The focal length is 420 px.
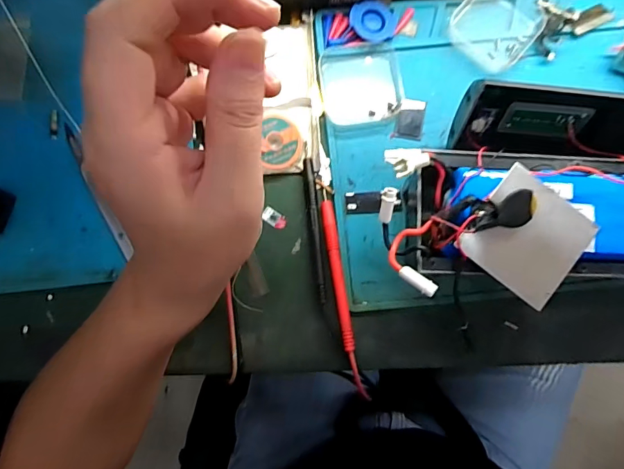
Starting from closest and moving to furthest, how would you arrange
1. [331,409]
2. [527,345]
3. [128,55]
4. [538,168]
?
[128,55] → [538,168] → [527,345] → [331,409]

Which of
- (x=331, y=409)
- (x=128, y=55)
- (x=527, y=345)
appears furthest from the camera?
(x=331, y=409)

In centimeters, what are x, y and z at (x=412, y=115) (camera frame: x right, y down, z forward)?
(8.0, -9.5, 33.3)

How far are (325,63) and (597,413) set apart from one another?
3.910ft

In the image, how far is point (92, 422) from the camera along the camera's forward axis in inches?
10.20

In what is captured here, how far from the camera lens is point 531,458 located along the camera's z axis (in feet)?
1.861

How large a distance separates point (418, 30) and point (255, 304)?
257 millimetres

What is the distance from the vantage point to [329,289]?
315 mm

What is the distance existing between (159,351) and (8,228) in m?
0.189

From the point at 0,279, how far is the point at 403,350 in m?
0.314

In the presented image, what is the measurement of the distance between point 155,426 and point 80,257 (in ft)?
2.731

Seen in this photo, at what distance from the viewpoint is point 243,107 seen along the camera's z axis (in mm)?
155

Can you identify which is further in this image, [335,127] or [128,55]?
[335,127]

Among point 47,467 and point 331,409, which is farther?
point 331,409

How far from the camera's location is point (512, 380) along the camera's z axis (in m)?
0.587

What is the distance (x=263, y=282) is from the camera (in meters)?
0.323

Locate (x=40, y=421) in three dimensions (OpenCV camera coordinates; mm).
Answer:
(-171, 118, 268)

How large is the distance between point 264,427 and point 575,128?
0.491m

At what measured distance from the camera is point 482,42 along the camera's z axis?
0.337 m

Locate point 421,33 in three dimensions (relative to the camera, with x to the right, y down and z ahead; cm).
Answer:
(9.0, -16.4, 34.2)

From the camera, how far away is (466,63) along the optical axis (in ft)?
1.114

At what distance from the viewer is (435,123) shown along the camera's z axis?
1.105 ft
